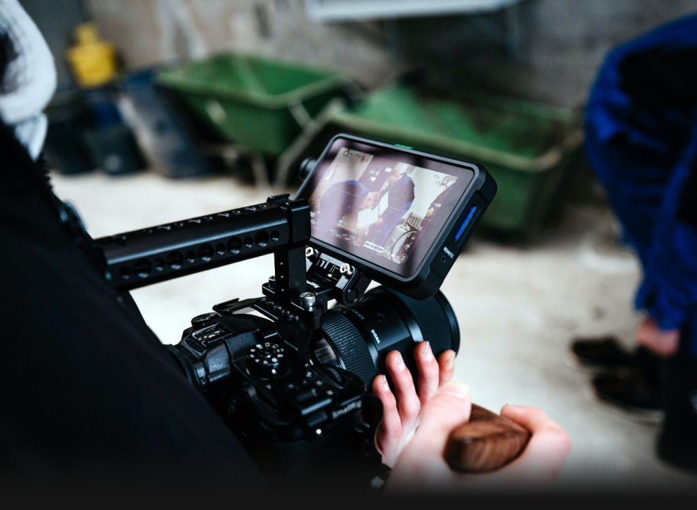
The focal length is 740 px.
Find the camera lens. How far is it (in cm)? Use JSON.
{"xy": [384, 331], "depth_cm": 58.7}
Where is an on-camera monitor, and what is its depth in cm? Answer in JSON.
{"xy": [383, 202], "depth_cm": 59.2}
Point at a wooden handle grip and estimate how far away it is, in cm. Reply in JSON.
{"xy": [484, 442], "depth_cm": 46.7}
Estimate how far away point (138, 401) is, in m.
0.43
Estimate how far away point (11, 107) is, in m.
0.41
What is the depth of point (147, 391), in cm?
43.6
